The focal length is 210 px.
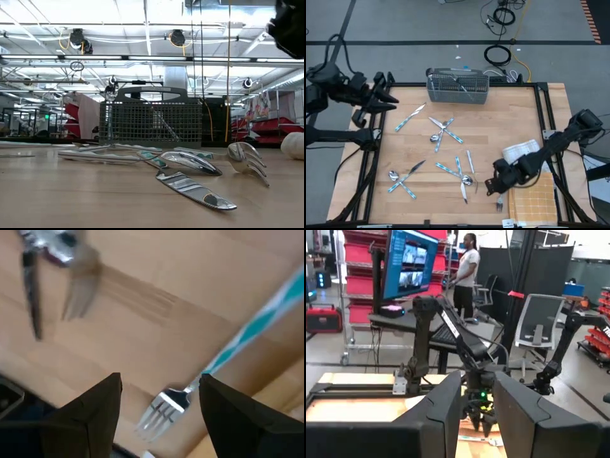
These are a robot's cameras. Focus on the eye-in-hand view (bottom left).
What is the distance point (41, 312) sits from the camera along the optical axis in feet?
0.66

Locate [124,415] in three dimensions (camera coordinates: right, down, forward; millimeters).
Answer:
(-30, 77, 218)

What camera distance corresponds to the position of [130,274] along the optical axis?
157 mm

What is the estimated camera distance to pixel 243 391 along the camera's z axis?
0.16 m

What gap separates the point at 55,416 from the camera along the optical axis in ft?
0.19

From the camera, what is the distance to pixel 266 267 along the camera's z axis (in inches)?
5.08

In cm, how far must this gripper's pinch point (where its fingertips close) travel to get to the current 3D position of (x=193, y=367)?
6.7

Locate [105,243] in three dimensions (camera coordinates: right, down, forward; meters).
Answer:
(-0.036, -0.077, 0.154)

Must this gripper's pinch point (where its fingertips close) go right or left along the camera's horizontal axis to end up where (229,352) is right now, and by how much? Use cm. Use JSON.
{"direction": "right", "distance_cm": 5.2}

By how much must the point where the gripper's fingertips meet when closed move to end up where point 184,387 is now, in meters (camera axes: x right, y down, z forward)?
(0.023, 0.018, 0.071)

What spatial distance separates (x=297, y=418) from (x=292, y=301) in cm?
6.9

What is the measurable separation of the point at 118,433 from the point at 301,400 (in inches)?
7.19

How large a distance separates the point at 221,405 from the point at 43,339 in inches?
7.81

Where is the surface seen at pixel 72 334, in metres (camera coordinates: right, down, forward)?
(-0.079, -0.009, 0.199)

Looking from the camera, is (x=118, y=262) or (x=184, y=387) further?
(x=184, y=387)

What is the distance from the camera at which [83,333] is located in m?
0.19

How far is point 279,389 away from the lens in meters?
0.13

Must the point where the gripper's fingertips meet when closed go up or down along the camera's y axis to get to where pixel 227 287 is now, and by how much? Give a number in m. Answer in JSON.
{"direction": "up", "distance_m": 0.057}

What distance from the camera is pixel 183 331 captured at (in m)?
0.16

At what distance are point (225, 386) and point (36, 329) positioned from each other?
0.20 metres

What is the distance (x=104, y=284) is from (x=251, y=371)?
13.3cm

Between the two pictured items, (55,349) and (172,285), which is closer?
(172,285)

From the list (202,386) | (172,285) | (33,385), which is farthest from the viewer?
(33,385)

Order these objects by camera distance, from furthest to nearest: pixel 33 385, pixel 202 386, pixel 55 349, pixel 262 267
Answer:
1. pixel 33 385
2. pixel 55 349
3. pixel 262 267
4. pixel 202 386

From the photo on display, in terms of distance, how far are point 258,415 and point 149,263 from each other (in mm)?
122

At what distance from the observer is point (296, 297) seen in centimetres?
12.8

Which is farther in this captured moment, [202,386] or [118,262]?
[118,262]
